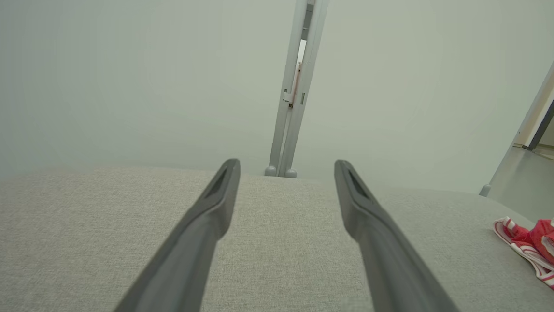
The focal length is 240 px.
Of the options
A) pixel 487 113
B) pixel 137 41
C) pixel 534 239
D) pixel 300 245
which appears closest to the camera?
pixel 300 245

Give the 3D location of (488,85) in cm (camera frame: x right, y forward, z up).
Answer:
(76.6, 81.7, 25.4)

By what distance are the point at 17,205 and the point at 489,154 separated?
1393mm

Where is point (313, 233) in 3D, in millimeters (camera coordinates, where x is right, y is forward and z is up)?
(52, 334, -109)

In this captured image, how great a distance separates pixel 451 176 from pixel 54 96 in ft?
4.579

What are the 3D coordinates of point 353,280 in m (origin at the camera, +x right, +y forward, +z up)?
(0.089, 0.273, -0.145)

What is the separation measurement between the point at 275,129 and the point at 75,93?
1.880ft

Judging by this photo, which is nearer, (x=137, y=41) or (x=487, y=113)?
(x=137, y=41)

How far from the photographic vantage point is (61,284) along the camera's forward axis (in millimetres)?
214

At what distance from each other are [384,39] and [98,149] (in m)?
0.923

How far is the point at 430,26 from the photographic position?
0.703 metres

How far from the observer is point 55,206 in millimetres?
307

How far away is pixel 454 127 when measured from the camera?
0.865m

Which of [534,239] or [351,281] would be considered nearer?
[351,281]

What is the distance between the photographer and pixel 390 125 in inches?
32.21

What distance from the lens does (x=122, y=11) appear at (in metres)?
0.575

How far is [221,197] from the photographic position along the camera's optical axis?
8.5cm

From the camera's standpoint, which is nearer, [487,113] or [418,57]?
[418,57]

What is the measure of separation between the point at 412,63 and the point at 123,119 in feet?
2.956

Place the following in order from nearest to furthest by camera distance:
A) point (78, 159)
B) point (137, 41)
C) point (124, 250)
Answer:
1. point (124, 250)
2. point (137, 41)
3. point (78, 159)

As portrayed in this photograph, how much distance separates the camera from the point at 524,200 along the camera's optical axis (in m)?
1.715

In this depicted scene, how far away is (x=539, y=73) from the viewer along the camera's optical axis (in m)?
0.829

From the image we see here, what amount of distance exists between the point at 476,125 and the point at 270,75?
815 millimetres
